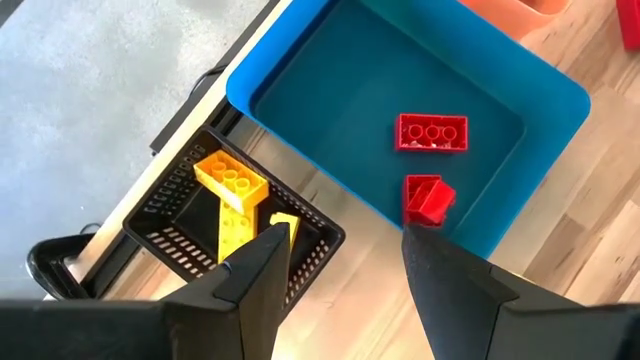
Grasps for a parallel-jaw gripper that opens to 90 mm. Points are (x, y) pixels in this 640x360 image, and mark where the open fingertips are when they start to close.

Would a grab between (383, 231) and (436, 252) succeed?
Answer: No

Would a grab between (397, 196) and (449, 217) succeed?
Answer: Yes

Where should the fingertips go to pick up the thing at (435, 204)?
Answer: [[392, 195], [456, 200]]

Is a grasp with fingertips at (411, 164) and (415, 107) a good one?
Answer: Yes

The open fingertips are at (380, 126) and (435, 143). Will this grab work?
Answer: No

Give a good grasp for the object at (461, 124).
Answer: [[426, 163], [427, 110]]

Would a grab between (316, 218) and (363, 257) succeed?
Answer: No

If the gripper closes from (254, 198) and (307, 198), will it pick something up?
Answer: No

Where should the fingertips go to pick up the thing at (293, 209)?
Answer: [[213, 230], [265, 233]]

